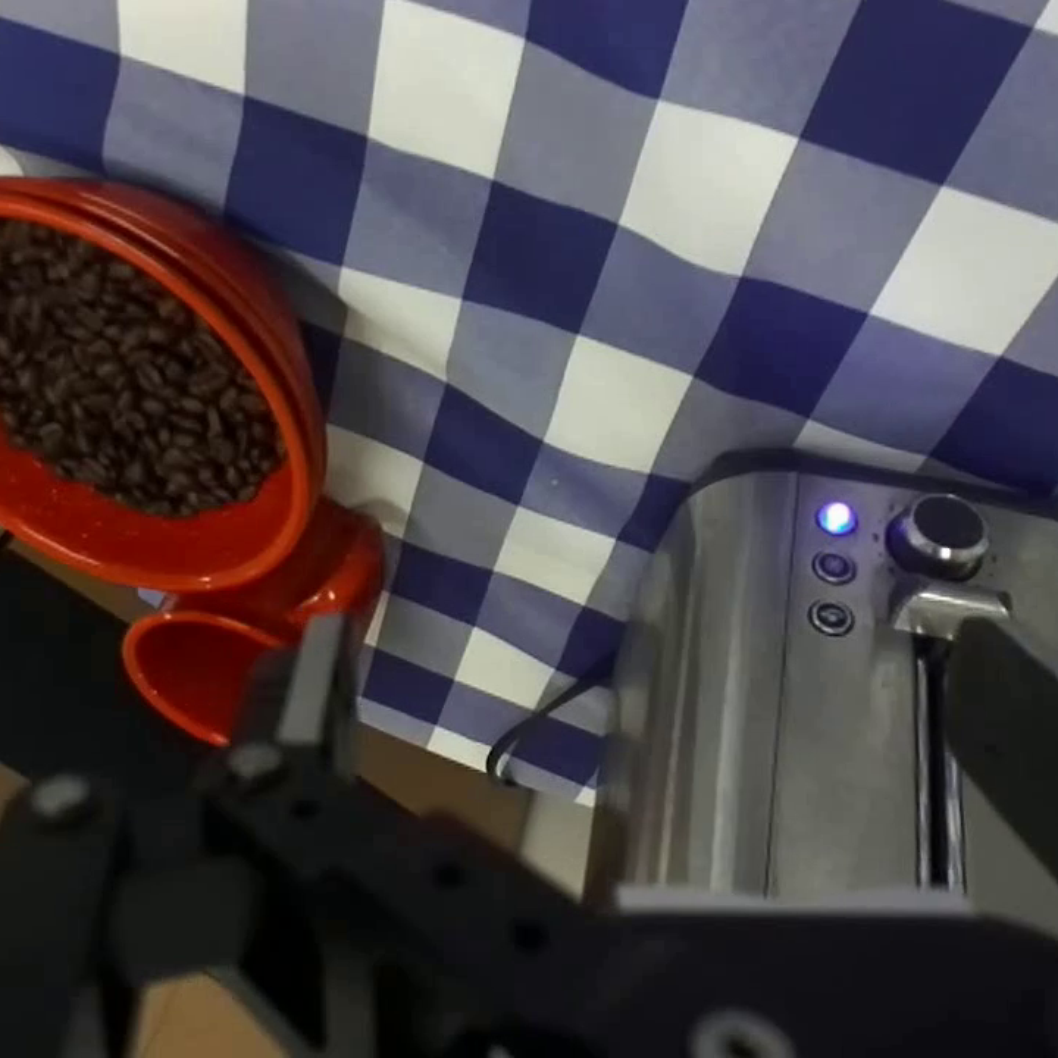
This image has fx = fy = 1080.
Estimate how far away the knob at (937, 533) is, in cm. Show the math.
True size ~ 2.5 cm
Edges: (937, 495), (937, 578)
Apparent size = 578 - 495 = 83 px
Distance = focal length * true size / apparent size = 1080 * 2.5 / 83 = 32.5 cm
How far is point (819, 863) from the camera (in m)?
0.277
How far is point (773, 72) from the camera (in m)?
0.280
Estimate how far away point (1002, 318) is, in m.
0.310
